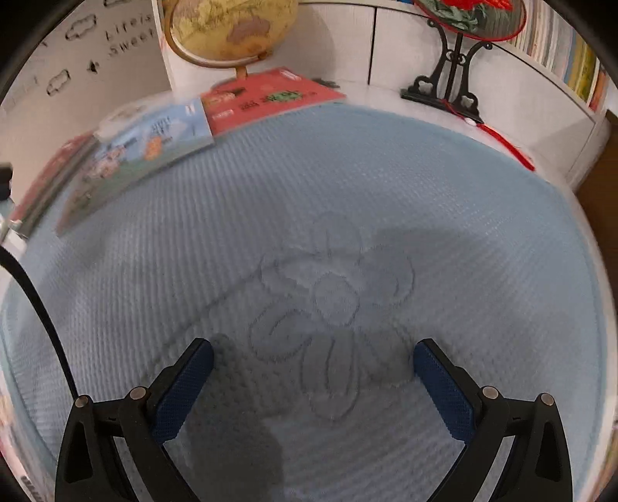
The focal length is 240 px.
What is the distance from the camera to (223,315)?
11.3 cm

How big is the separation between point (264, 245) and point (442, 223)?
0.387ft

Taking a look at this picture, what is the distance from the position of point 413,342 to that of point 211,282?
0.360ft

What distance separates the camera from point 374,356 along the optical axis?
0.10m

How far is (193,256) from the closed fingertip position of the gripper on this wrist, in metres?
0.09

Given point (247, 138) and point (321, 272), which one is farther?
point (247, 138)

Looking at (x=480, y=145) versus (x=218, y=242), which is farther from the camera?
(x=480, y=145)

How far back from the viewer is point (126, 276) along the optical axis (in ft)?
0.41

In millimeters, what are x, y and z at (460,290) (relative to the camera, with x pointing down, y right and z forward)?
(9, 86, 119)

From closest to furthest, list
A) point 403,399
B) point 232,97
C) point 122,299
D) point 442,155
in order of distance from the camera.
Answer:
point 403,399
point 122,299
point 442,155
point 232,97

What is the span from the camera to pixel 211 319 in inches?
4.42

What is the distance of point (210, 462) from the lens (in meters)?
0.08

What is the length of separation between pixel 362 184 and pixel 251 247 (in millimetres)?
90

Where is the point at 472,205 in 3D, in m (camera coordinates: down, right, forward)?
(-0.055, 0.130, 0.154)

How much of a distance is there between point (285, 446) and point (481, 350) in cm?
11.1

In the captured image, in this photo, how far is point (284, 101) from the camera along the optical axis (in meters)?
0.23

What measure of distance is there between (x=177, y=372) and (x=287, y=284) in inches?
2.71

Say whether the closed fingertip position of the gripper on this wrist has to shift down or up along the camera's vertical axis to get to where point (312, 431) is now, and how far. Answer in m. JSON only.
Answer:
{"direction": "down", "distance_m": 0.032}

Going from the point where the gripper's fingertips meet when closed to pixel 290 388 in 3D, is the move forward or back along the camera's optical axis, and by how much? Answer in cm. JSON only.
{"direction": "back", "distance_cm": 3.2}

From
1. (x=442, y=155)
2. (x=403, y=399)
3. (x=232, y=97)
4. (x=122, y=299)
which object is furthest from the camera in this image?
(x=232, y=97)

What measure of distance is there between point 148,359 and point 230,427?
57mm

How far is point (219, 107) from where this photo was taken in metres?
0.23

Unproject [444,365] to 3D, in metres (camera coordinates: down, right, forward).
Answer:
(0.037, 0.053, 0.080)

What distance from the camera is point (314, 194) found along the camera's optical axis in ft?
0.50

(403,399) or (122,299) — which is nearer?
(403,399)

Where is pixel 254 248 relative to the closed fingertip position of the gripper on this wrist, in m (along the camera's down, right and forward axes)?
(-0.051, -0.034, 0.003)

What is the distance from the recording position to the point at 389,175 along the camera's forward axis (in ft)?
0.54
